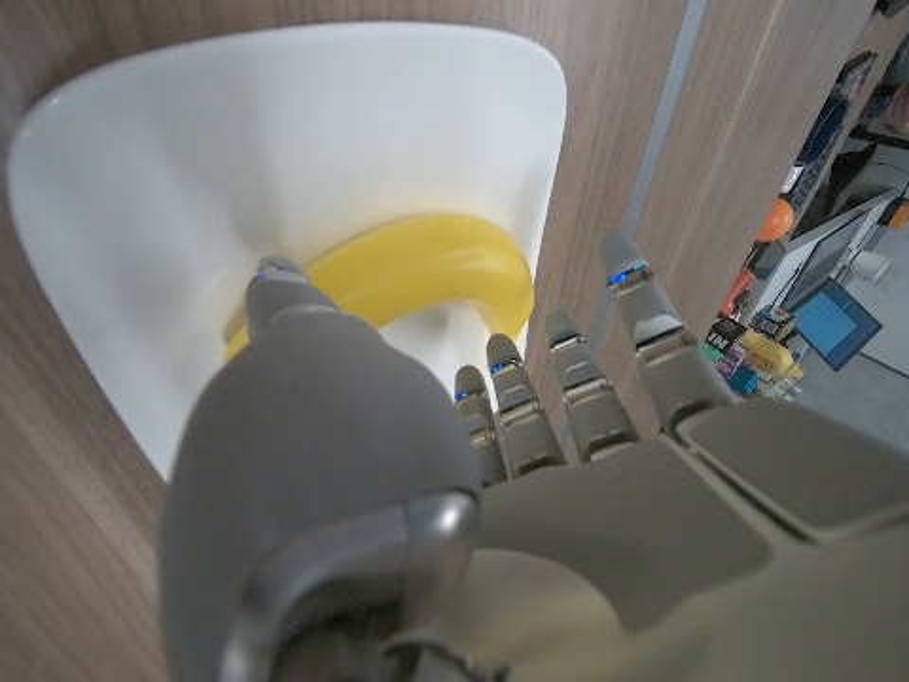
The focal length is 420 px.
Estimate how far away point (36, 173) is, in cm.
10.3
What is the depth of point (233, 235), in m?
0.147
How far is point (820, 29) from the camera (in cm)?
32.9
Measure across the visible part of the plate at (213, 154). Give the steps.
Actual span ≈ 20.3 cm
Opposite edges: (49, 300), (561, 135)
Span in pixels = √((561 - 49)² + (300 - 135)²) = 538 px
